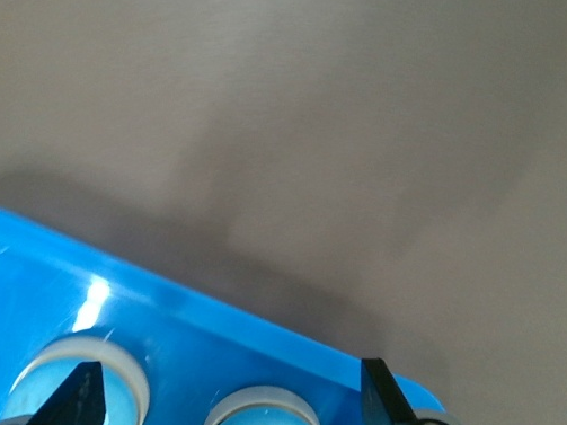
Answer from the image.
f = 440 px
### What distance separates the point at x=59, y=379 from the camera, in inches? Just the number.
7.3

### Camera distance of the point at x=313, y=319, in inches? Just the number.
9.0

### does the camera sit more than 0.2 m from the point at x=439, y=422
No

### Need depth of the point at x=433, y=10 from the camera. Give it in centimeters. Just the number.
20.8

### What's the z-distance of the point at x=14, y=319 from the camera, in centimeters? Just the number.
20.5

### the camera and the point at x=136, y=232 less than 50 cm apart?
Yes

